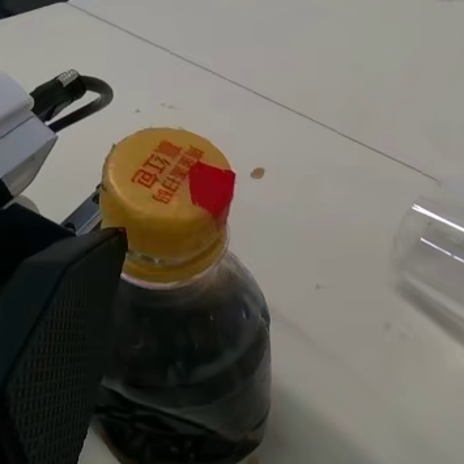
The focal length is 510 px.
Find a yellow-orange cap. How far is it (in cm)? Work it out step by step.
Position in the image: (177, 239)
Opposite edges: (160, 282), (168, 128)
Apparent span = sqrt((168 - 160)^2 + (282 - 128)^2) = 154 px
Actual span ≈ 3.6 cm
Distance from the camera = focal length * actual span / apparent span = 510 * 3.6 / 154 = 11.9 cm
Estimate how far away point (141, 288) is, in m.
0.122
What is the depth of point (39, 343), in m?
0.065
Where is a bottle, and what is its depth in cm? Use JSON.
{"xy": [184, 391], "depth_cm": 13.5}
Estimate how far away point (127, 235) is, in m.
0.109
